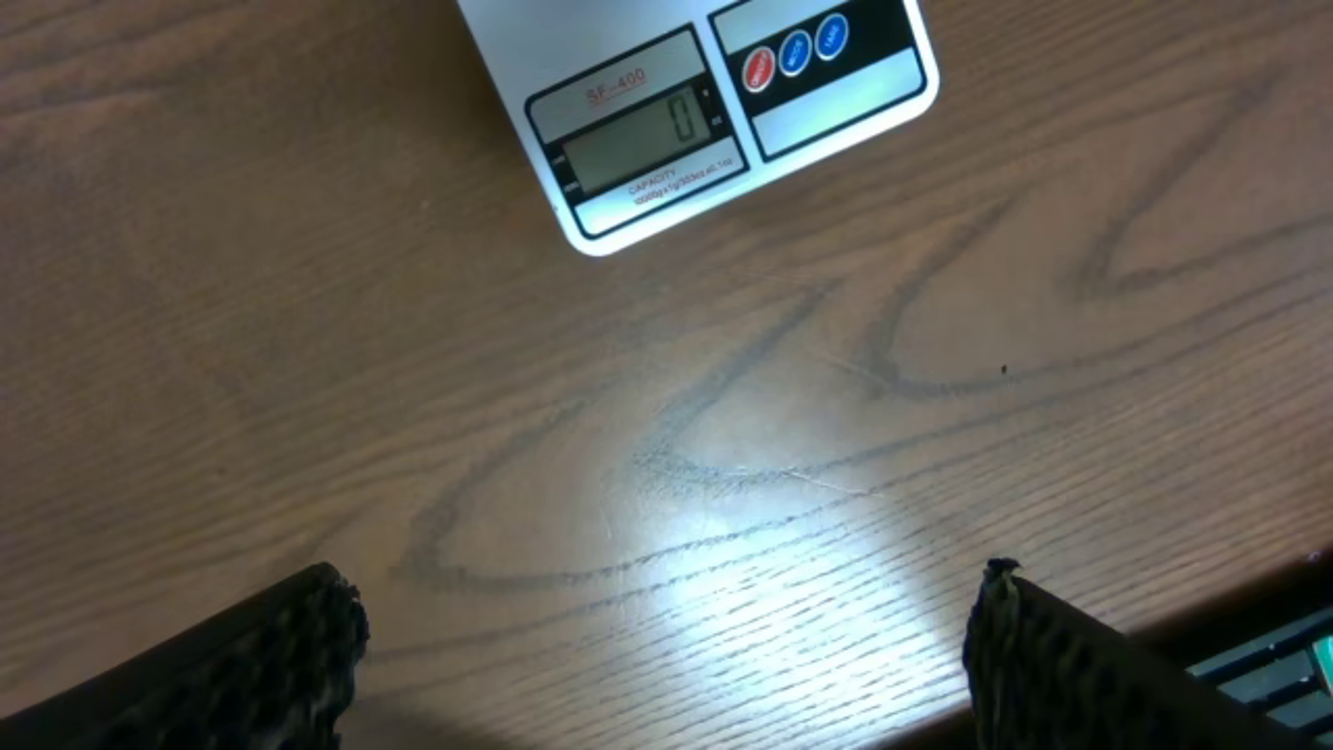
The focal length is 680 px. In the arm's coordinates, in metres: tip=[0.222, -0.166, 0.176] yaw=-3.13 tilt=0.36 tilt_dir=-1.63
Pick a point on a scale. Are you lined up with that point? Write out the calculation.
Scale: pixel (682, 96)
Where the gripper would land: (656, 416)
Gap right in the image ≈ 0.007 m
Gap up in the image ≈ 0.120 m
Image right, in the arm's axes = (cos(yaw), sin(yaw)) = (cos(-3.13), sin(-3.13)) = (-1.000, -0.012)
Image up, in the arm's axes = (-sin(yaw), cos(yaw)) = (0.012, -1.000)
Move = gap right * image right + gap up * image up = 0.007 * (-1.000, -0.012) + 0.120 * (0.012, -1.000) = (-0.006, -0.120) m
New position = tip + move = (0.222, -0.166) + (-0.006, -0.120) = (0.216, -0.286) m
Distance to move = sqrt((-0.006)^2 + (-0.120)^2) = 0.120 m
Lined up (within 0.02 m)? 0.120 >= 0.02, so no
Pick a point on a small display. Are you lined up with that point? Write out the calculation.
Small display: pixel (659, 132)
Where the gripper would land: (656, 416)
Gap right in the image ≈ -0.001 m
Gap up in the image ≈ 0.108 m
Image right, in the arm's axes = (cos(yaw), sin(yaw)) = (cos(-3.13), sin(-3.13)) = (-1.000, -0.012)
Image up, in the arm's axes = (-sin(yaw), cos(yaw)) = (0.012, -1.000)
Move = gap right * image right + gap up * image up = -0.001 * (-1.000, -0.012) + 0.108 * (0.012, -1.000) = (0.002, -0.108) m
New position = tip + move = (0.222, -0.166) + (0.002, -0.108) = (0.224, -0.274) m
Distance to move = sqrt(0.002^2 + (-0.108)^2) = 0.108 m
Lined up (within 0.02 m)? 0.108 >= 0.02, so no
